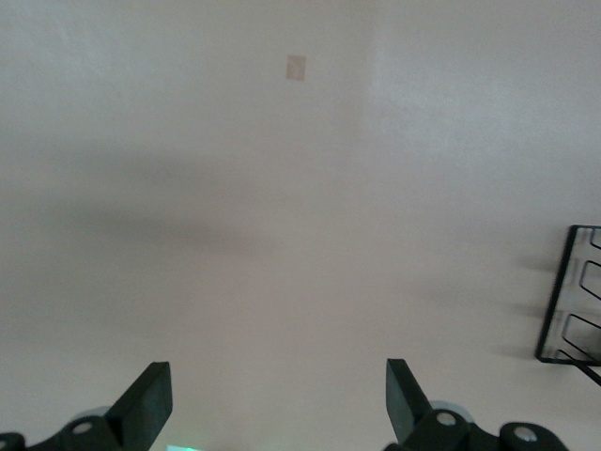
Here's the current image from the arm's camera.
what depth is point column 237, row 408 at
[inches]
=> Looks like 24.1 inches.
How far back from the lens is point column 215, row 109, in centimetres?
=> 48.3 centimetres from the camera.
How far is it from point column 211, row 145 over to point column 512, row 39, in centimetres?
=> Somewhere around 41.6 centimetres.
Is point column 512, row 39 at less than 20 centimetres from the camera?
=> no
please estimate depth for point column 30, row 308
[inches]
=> Its depth is about 22.0 inches.
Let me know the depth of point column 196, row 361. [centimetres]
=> About 58.7 centimetres.
